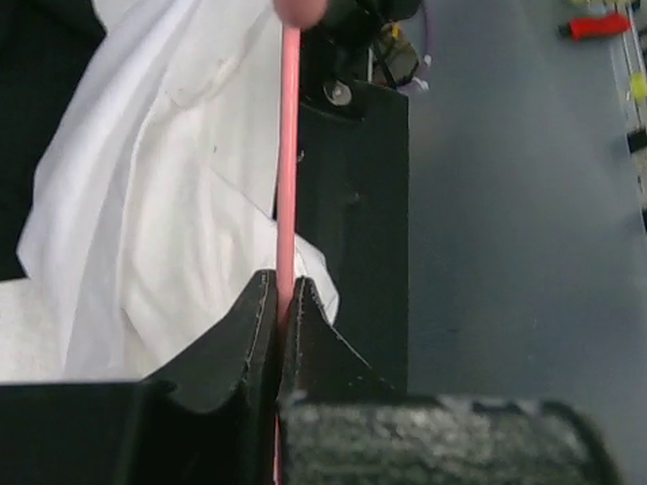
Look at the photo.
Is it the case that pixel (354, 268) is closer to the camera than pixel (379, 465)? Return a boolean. False
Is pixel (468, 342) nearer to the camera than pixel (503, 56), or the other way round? pixel (468, 342)
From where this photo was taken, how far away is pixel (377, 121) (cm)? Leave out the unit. 52.5
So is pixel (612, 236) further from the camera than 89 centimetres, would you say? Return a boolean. False
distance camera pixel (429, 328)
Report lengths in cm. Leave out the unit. 47.8
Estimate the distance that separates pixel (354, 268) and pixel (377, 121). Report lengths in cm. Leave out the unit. 15.9
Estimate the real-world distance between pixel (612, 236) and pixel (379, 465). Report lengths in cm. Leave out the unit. 71.4
